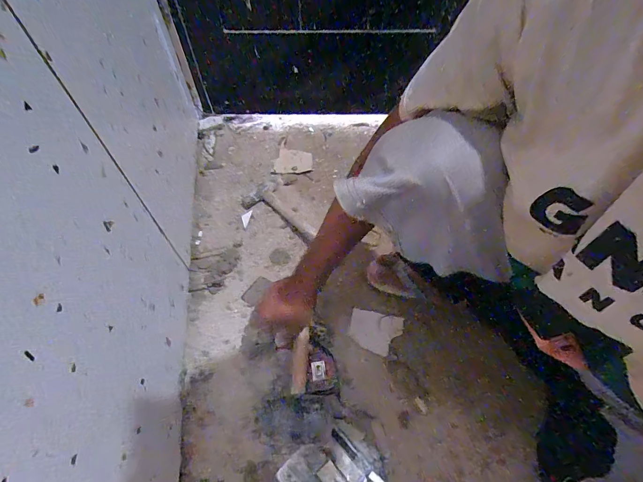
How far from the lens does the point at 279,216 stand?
80.3 cm

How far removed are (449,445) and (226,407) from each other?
1.189 feet

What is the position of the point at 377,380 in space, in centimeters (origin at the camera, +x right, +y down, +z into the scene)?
(9.6, 24.0, 58.8)

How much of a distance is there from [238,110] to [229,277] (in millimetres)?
536

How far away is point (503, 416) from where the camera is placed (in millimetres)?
535

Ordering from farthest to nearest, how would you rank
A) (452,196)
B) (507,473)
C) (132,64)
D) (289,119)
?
(289,119) > (132,64) > (507,473) > (452,196)

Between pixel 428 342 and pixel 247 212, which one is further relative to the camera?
pixel 247 212

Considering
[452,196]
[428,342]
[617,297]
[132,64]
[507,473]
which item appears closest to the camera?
[617,297]

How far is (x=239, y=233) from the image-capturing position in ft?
2.574

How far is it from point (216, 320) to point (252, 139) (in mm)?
548

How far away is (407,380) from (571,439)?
23.9 cm

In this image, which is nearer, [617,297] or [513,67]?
[617,297]

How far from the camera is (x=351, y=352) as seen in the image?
0.613m

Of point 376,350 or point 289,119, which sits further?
point 289,119

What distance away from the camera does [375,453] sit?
526mm

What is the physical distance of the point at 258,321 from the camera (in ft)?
2.176

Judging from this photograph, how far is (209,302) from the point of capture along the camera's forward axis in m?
0.684

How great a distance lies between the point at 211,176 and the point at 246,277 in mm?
316

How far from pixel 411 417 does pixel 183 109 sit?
2.951ft

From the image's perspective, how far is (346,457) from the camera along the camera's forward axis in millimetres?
521

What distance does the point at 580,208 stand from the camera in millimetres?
208

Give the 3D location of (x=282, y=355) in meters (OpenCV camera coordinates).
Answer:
(-0.072, 0.207, 0.617)

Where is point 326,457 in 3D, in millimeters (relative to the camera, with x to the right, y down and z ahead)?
(8, 331, 520)
